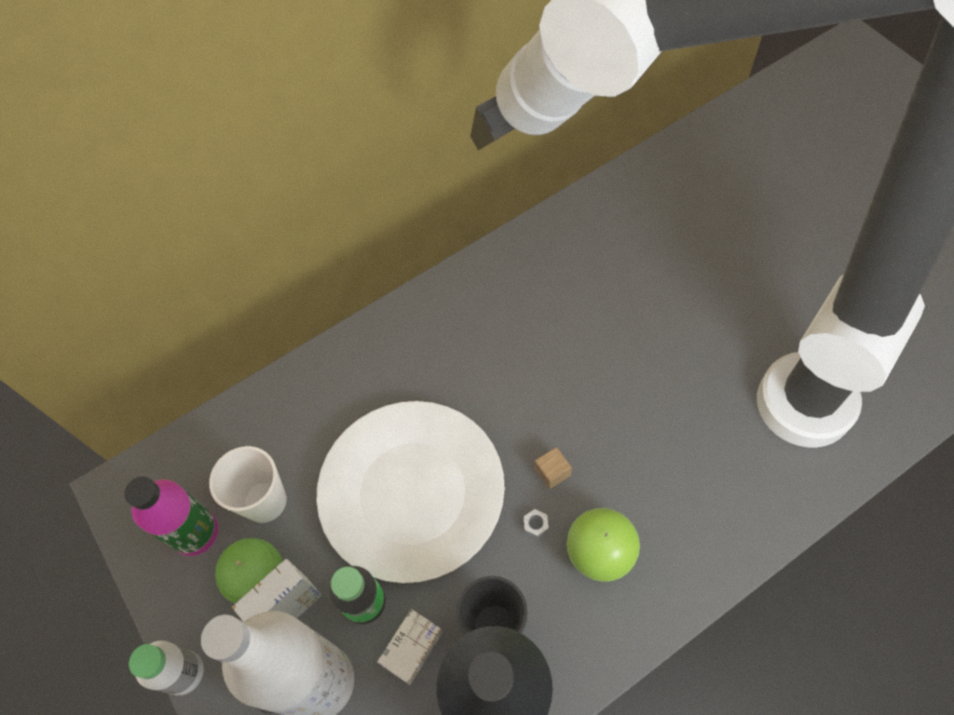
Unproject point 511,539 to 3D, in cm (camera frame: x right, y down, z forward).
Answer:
(3.9, 20.1, 89.9)

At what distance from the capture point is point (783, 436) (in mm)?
926

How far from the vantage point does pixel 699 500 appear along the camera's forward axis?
2.981 feet

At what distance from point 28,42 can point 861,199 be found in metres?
0.981

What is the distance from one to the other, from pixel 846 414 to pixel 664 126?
75.2cm

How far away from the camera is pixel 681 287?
1.037m

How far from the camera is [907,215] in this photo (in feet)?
2.017

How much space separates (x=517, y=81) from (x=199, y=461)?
0.569m

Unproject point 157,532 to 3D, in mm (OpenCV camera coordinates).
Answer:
(-323, 178, 823)

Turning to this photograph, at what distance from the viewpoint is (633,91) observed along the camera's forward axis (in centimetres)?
133.3

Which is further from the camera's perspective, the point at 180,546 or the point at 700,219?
the point at 700,219

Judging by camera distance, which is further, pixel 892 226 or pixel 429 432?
pixel 429 432

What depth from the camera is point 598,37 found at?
56.8cm

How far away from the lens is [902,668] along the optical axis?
148.9cm

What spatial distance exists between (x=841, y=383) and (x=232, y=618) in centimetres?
59.9

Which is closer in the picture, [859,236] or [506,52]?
[859,236]

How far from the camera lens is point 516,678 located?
1.866 ft
